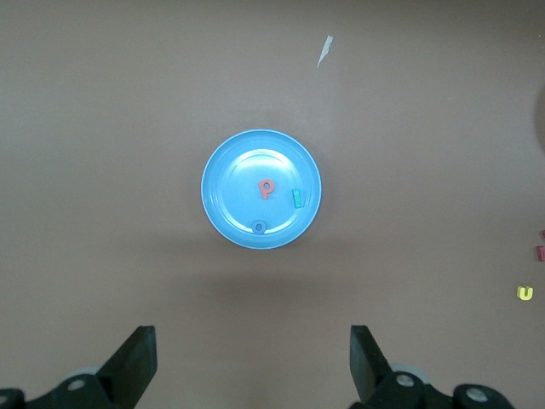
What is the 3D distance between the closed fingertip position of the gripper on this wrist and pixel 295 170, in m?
0.419

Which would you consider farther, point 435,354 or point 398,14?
point 435,354

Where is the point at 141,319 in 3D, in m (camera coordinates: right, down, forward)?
(-0.239, 0.200, 0.588)

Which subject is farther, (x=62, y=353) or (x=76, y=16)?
(x=62, y=353)

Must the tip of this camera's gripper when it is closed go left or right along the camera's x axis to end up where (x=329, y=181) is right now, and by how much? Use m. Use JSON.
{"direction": "right", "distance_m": 0.104}

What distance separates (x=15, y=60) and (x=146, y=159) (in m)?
0.263

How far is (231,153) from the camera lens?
55.4 cm

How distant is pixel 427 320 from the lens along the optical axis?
0.601 metres

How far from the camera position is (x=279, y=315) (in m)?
0.593

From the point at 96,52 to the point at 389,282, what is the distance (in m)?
0.636

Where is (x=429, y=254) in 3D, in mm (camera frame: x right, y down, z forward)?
(277, 83, 588)

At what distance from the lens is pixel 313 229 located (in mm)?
579

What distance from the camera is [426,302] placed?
1.961 feet

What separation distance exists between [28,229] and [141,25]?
1.301ft

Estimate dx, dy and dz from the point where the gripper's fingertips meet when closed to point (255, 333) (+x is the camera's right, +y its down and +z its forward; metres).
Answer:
(-0.025, 0.165, 0.432)

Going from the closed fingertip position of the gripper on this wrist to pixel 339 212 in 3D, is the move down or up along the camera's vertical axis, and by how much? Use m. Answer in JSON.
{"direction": "up", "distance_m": 0.055}

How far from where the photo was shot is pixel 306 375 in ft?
1.990

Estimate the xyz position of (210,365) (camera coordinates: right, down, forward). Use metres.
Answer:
(-0.118, 0.289, 0.601)

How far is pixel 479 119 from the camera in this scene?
565 mm

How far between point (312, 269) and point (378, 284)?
0.123 m

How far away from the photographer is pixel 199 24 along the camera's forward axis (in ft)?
1.764

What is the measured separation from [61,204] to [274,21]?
1.559ft

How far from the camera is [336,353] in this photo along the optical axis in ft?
1.980

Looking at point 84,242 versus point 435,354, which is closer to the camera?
point 84,242

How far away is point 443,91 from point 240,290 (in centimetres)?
49.1
